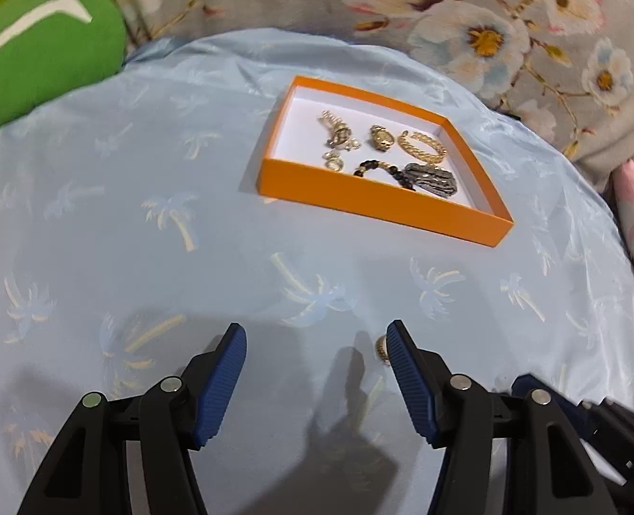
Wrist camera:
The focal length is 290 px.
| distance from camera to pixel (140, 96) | 0.254 meters |
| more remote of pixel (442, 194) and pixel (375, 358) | pixel (442, 194) |
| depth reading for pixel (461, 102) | 0.358 meters |
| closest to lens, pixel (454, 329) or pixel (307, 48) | pixel (454, 329) |
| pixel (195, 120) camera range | 0.245 meters |
